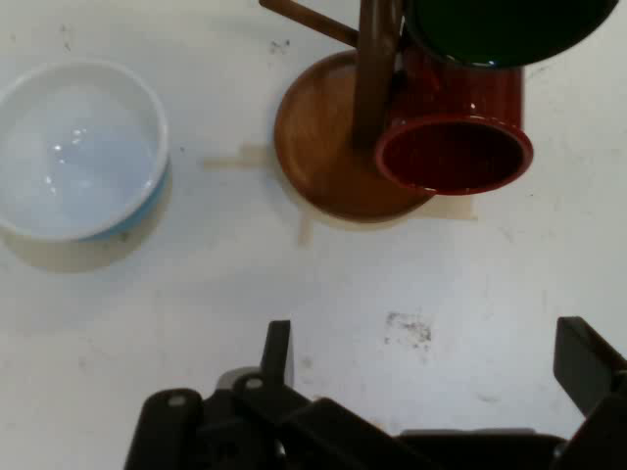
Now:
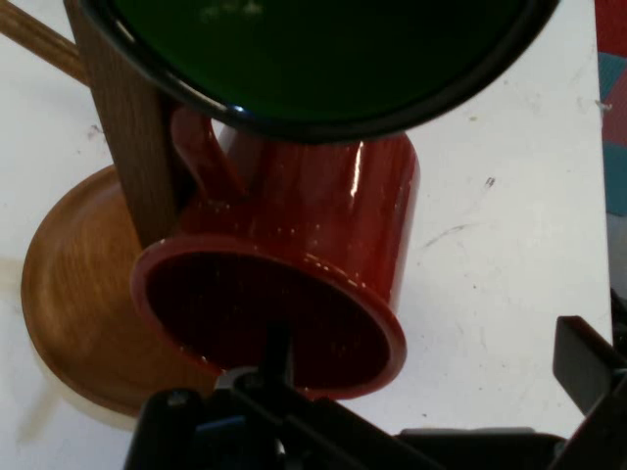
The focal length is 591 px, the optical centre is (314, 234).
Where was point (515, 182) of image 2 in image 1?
hidden
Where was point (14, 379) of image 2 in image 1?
[283, 213]
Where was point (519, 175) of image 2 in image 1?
hidden
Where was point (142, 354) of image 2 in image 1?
[356, 187]
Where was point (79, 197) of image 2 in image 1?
[290, 97]
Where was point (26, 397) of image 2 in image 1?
[294, 222]
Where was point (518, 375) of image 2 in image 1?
[589, 162]
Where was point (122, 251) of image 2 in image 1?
[325, 127]
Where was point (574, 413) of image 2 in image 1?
[626, 179]
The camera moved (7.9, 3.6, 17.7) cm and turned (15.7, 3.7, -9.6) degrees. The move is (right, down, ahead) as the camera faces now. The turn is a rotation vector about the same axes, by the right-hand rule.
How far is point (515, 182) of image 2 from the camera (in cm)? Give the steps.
Match in image 1: hidden, so can't triangulate
Depth by eye: about 35.9 cm
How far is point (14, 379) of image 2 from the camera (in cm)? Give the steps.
Match in image 1: (283, 213)
Lens distortion: small
With the camera's turn undone = (283, 213) rotated by (-15.7, -3.7, 9.6) degrees = (233, 369)
Shift in x = 233 - 14 = 219 px
Pixels from centre = 233 - 314 = -81 px
Depth = (focal length * move right - pixels from centre * move ahead) / shift = (591 * 7.9 - (-81) * 17.7) / 219 = (4668.9 - (-1433.7)) / 219 = 6102.6 / 219 = 27.9 cm
